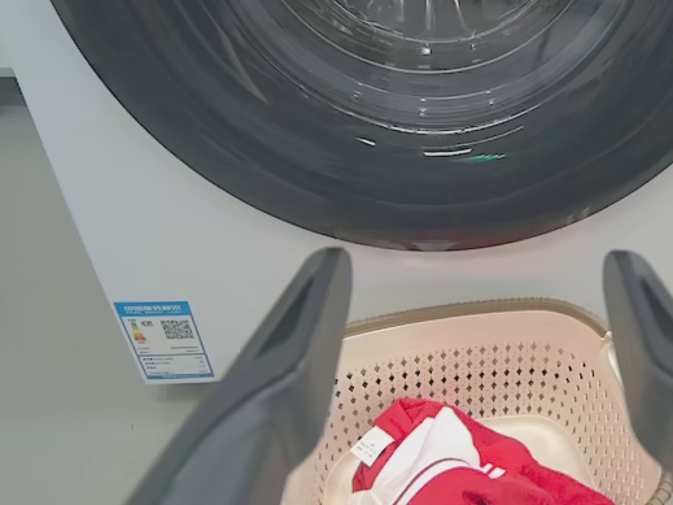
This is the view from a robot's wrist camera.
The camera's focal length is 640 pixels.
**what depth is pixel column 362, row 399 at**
59.2cm from the camera.

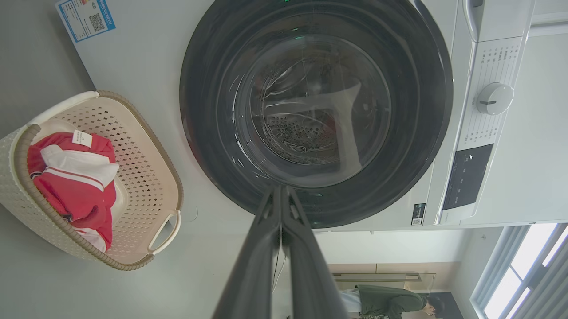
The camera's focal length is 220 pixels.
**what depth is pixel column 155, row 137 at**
44.9cm from the camera.

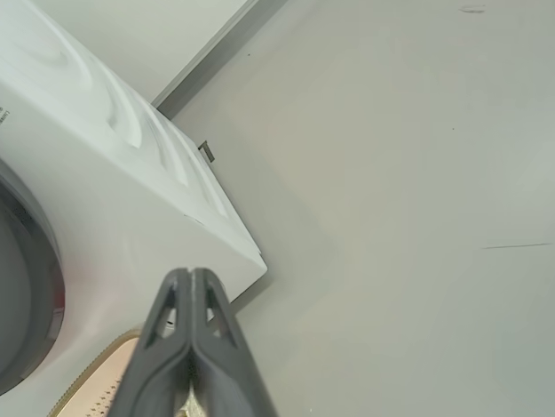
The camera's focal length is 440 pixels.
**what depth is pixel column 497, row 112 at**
60.5cm from the camera.

